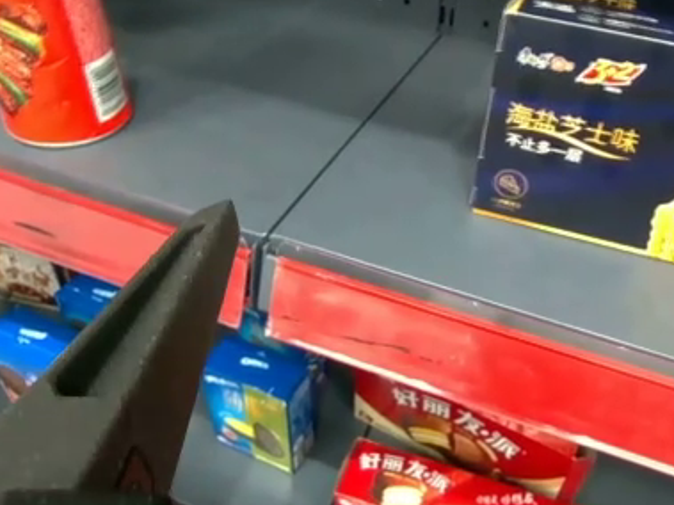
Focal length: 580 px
- How far back from the lens is point <306, 404>?
(1) 62.4 centimetres
(2) 277.5 centimetres
(3) 29.6 centimetres
(4) 131.6 centimetres
- 1
- What is the depth value of point <141, 64>?
(1) 42.2 centimetres
(2) 77.6 centimetres
- 1
- what is distance of point <388, 399> to the camera
(1) 19.9 centimetres
(2) 43.2 centimetres
(3) 29.3 centimetres
(4) 63.6 centimetres
- 4
